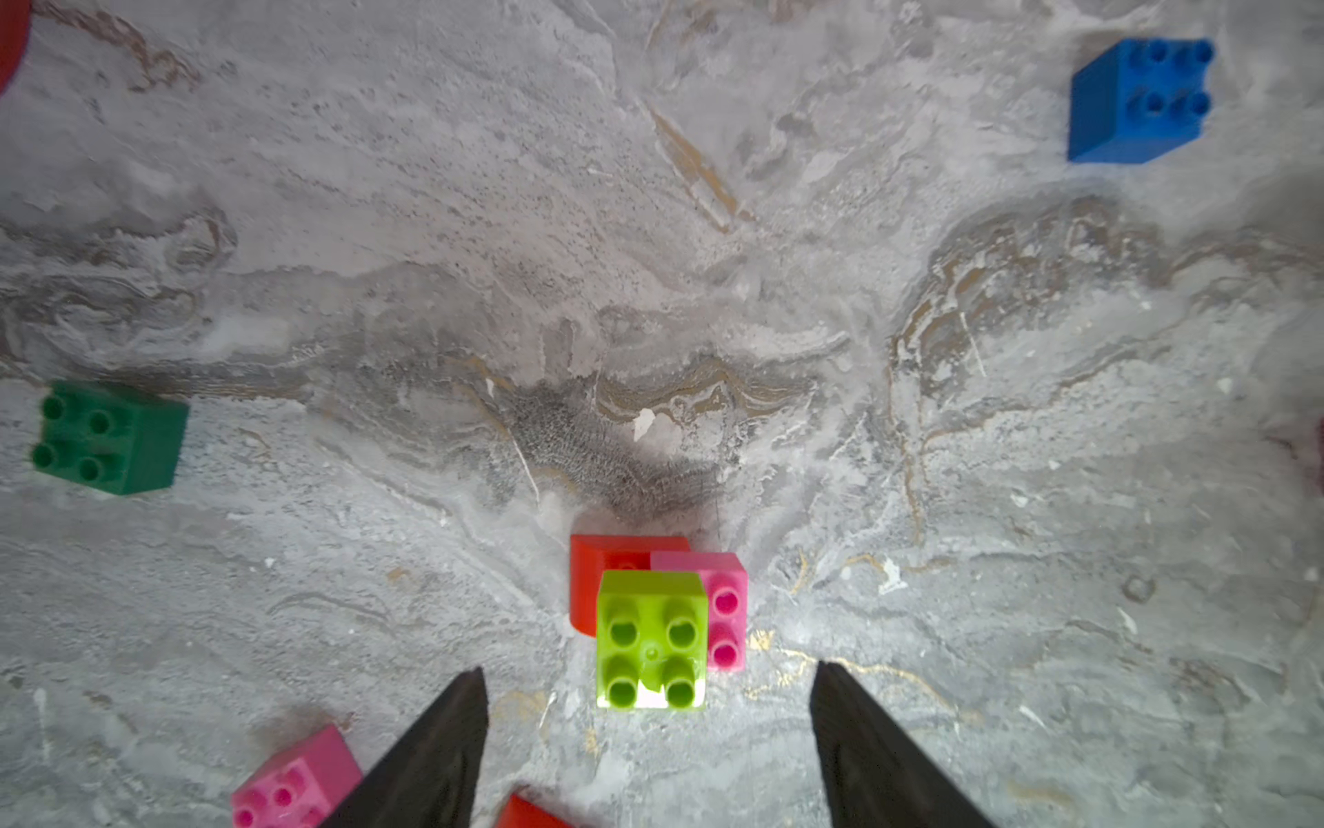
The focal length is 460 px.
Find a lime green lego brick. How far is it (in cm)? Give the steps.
Pixel: (650, 605)
Opposite edges: (597, 639), (706, 641)
Size in pixels = √((706 − 597)² + (641 − 639)²) = 109 px
True size ≈ 3.1 cm
Depth = focal length × true size / size in pixels = 460 × 3.1 / 109 = 13.1 cm
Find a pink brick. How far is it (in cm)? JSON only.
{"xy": [296, 789], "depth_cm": 16.9}
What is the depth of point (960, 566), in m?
0.189
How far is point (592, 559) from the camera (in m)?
0.172
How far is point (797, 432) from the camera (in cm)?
18.5
